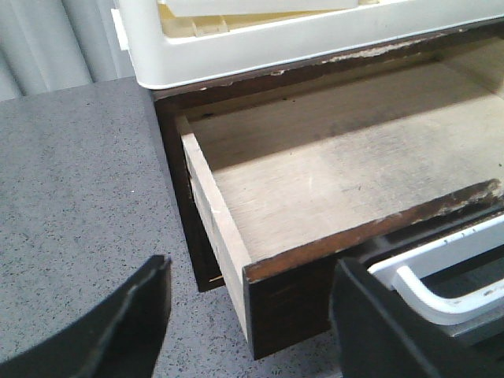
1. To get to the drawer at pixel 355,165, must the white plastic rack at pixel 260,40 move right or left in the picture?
right
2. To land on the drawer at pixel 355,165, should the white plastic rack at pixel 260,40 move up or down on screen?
down
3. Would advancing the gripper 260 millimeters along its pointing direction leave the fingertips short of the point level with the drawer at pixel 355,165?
no
